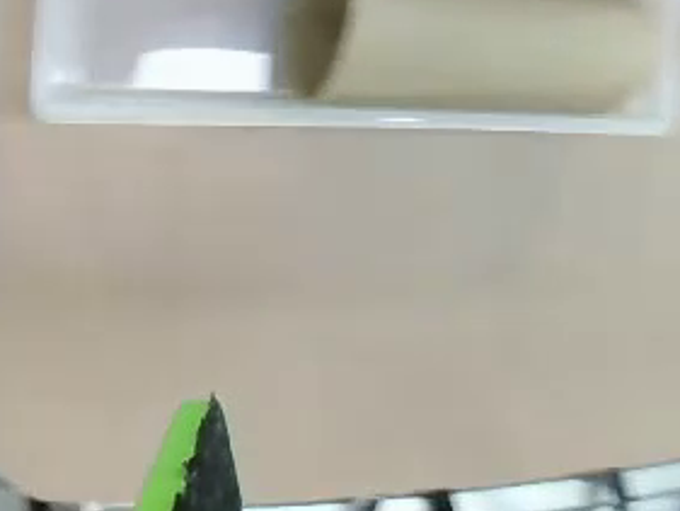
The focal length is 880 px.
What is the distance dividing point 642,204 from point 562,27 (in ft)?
0.527

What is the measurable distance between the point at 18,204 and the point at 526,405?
0.288 metres

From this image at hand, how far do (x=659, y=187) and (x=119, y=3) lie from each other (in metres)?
0.312

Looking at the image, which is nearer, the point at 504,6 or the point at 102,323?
the point at 504,6

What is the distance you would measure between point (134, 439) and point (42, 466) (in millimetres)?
48

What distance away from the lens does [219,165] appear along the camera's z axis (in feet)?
1.349

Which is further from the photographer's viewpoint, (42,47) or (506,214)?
(506,214)

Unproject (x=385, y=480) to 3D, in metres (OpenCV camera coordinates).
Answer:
(0.023, 0.121, 0.461)

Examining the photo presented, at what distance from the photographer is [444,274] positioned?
0.452m

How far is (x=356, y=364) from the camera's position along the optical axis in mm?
446

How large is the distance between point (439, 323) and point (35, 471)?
220 millimetres

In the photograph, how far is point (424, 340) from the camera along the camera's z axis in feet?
1.491

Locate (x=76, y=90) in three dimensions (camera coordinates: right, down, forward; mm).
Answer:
(-122, -72, 384)

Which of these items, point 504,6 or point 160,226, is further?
point 160,226

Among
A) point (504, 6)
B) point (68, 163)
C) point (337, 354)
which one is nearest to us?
point (504, 6)

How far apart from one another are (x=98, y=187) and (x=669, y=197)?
31.6cm

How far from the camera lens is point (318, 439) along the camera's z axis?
446 millimetres

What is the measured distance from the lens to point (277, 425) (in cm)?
43.9

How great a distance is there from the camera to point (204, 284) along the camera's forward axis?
1.371 feet

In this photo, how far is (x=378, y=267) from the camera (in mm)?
441

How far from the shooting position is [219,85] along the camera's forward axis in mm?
407

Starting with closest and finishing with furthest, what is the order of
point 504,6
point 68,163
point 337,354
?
point 504,6 < point 68,163 < point 337,354

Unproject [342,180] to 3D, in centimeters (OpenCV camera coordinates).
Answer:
(0.1, -3.7, 42.9)
